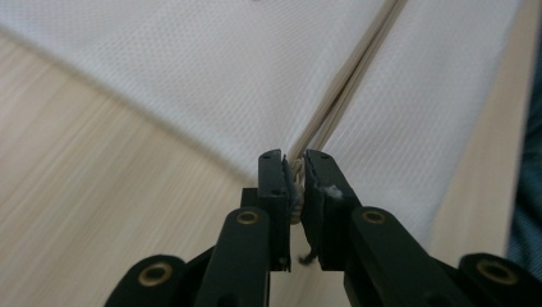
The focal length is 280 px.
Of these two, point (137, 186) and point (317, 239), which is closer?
point (317, 239)

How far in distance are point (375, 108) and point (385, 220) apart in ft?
0.381

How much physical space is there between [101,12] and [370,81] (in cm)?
19.5

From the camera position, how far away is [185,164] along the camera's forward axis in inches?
6.16

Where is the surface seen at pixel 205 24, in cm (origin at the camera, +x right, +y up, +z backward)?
(-4.7, 9.2, -19.6)

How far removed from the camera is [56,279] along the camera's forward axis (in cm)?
13.2

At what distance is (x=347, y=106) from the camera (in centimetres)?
17.0

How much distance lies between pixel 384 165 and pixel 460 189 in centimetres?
4.3

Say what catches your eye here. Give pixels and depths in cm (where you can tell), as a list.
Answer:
- zipper (345, 82): 17.6 cm
- mesh (192, 77)

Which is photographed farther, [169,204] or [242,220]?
[169,204]

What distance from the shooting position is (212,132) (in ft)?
0.534

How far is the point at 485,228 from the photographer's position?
146mm

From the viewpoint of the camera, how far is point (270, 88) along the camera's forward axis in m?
0.176

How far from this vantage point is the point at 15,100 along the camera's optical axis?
165 millimetres

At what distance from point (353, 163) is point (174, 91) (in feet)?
0.386

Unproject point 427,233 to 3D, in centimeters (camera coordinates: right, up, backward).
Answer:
(8.2, -4.2, -14.4)

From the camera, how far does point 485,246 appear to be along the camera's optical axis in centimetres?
14.3

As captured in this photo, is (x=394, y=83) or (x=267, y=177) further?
(x=394, y=83)
